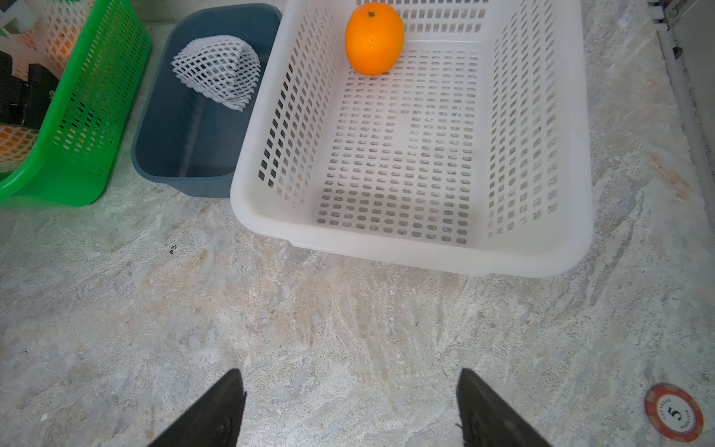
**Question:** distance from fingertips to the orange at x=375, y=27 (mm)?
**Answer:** 351 mm.

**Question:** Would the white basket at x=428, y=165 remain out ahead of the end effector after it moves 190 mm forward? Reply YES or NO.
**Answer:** YES.

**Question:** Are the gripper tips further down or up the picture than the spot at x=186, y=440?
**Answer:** Up.

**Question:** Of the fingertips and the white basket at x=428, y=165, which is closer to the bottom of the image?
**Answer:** The fingertips.

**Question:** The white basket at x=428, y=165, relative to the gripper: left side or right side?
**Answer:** Right.

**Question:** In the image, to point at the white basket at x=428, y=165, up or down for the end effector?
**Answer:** Up.

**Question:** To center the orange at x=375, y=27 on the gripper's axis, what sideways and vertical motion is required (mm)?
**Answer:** Right: 32 mm; up: 162 mm.

